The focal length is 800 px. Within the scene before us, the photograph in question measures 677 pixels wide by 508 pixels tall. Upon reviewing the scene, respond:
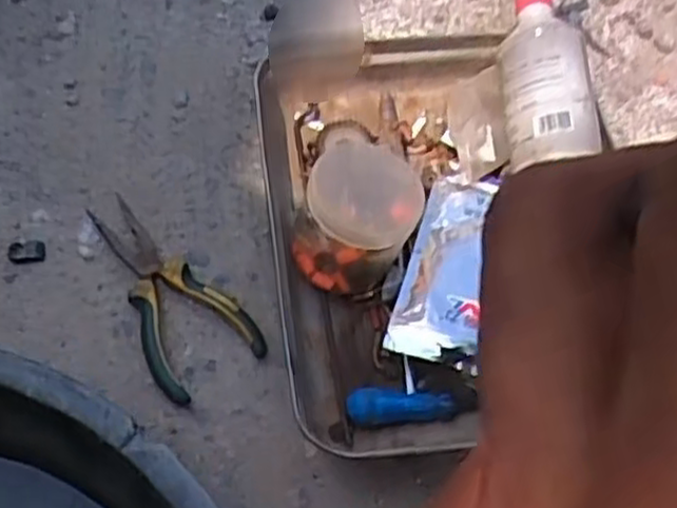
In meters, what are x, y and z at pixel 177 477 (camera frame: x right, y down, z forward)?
(-0.086, 0.120, 0.417)

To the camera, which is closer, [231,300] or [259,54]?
[231,300]

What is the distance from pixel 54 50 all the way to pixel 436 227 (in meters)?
0.399

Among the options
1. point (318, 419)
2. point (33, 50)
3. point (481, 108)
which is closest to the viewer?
point (318, 419)

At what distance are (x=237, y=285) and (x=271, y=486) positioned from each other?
16.7 centimetres

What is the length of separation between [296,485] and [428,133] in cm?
33.3

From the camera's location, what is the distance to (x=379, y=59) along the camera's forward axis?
0.696 m

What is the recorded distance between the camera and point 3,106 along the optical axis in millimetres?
715

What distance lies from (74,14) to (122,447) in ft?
1.637

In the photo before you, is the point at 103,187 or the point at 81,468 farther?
the point at 103,187

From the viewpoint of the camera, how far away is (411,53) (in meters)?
0.696

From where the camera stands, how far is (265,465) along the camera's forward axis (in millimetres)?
567

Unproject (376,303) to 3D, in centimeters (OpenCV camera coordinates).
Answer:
(2.9, 3.8, 62.0)

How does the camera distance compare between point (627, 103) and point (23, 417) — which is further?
point (627, 103)

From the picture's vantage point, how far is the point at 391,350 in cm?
58.5

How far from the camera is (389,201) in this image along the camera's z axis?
23.81 inches

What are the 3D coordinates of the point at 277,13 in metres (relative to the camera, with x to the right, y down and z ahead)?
(-0.060, -0.234, 0.789)

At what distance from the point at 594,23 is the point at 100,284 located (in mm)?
532

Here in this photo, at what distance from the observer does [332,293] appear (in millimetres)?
622

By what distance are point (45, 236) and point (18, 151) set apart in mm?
100

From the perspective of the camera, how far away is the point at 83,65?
2.439 feet

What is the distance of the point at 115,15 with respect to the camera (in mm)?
787

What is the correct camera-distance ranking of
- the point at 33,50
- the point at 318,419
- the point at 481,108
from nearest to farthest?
the point at 318,419 → the point at 481,108 → the point at 33,50
